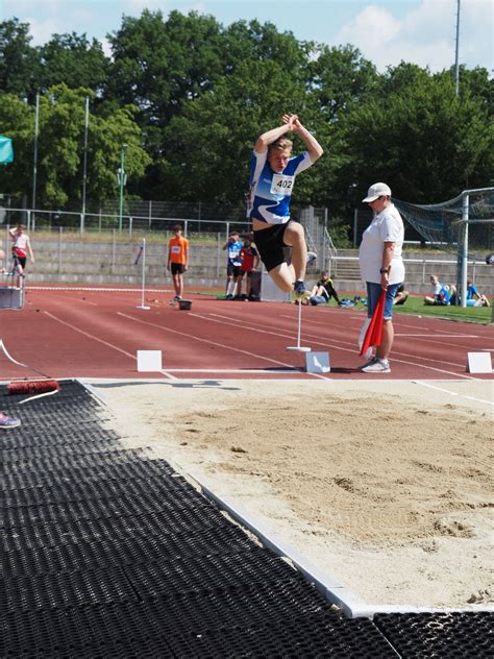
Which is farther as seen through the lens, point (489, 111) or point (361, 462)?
point (489, 111)

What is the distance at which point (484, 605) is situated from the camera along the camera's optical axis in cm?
336

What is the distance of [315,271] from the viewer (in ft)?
127

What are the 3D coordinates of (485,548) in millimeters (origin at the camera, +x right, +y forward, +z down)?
(978, 4086, 901)

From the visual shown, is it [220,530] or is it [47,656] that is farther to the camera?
[220,530]

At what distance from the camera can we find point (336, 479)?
16.9 ft

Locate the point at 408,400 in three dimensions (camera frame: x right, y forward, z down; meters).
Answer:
(1.33, 8.19, 0.59)

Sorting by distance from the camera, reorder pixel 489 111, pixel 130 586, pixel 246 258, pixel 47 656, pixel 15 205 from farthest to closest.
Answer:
pixel 489 111 > pixel 15 205 > pixel 246 258 > pixel 130 586 > pixel 47 656

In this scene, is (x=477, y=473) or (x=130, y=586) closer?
(x=130, y=586)

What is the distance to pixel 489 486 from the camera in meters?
5.16

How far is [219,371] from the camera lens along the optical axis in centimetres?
1056

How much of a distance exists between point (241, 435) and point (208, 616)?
3149 millimetres

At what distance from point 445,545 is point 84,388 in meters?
4.99

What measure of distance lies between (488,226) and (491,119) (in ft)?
131

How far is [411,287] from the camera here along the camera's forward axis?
4000 cm

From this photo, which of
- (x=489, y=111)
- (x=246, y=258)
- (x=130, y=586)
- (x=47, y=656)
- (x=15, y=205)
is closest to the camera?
(x=47, y=656)

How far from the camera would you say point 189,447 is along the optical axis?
236 inches

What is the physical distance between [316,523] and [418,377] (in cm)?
610

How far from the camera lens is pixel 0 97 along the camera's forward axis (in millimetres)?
65188

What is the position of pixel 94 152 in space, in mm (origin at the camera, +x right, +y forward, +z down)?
(-9439, 61500, -10921)

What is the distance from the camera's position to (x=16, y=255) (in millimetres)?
23875

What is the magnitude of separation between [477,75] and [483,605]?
3051 inches

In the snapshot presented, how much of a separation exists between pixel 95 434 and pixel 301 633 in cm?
362
